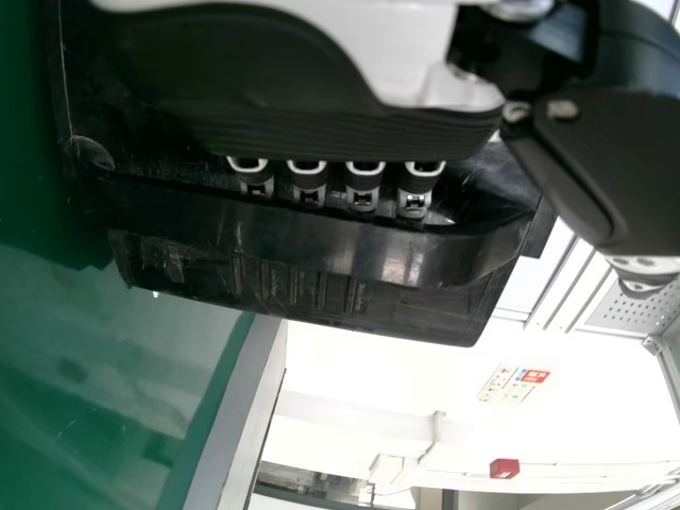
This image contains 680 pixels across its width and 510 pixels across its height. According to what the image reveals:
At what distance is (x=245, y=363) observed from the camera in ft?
2.271

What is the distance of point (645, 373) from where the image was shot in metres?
0.903

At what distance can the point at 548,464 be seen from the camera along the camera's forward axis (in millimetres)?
1219

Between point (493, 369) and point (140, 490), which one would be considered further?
point (493, 369)

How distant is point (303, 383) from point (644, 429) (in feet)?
3.805

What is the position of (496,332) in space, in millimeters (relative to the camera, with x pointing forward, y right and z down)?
(890, 336, 202)

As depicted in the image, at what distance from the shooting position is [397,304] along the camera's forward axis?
228 mm

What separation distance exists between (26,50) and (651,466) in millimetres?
2024

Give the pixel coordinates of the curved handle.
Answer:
[320, 242]

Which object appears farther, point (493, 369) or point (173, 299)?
point (493, 369)

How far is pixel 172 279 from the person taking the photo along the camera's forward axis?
0.799 ft

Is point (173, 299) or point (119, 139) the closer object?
point (119, 139)

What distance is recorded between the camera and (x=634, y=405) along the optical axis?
0.995 meters

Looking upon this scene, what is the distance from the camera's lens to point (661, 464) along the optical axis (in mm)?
1225

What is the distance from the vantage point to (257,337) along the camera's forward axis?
741 millimetres

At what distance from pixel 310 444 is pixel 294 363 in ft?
1.161

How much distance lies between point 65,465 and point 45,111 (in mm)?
236

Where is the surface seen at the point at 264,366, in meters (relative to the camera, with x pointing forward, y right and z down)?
(0.702, -0.152, 0.218)
